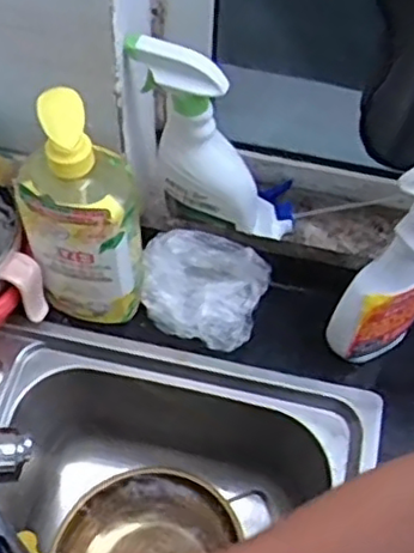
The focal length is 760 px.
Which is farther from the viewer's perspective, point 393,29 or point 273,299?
point 273,299

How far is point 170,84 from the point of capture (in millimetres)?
612

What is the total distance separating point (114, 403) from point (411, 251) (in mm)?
389

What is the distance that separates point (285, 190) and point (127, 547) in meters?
0.413

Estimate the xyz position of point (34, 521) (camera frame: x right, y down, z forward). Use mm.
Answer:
(-189, 267, 822)

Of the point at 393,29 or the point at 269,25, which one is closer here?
the point at 393,29

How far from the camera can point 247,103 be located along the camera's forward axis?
0.851 m

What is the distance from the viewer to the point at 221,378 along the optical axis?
723 mm

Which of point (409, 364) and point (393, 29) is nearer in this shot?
point (393, 29)

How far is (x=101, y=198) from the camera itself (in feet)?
2.026

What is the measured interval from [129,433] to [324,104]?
1.451 ft

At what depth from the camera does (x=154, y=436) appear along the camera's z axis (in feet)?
2.746

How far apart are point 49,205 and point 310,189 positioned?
350 mm

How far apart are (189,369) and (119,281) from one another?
114mm

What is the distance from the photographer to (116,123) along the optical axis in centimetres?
65.9

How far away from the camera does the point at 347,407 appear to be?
710mm

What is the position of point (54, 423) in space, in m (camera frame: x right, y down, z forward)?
(-0.164, 0.157, 0.809)

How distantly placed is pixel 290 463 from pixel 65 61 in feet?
1.566

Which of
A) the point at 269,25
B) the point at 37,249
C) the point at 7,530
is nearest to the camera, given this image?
the point at 7,530

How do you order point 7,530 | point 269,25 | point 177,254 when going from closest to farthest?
point 7,530 < point 177,254 < point 269,25

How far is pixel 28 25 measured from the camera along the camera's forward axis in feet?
1.905

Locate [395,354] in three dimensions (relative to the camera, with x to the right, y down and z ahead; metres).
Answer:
(0.194, 0.081, 0.781)

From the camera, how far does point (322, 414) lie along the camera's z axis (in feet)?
2.340
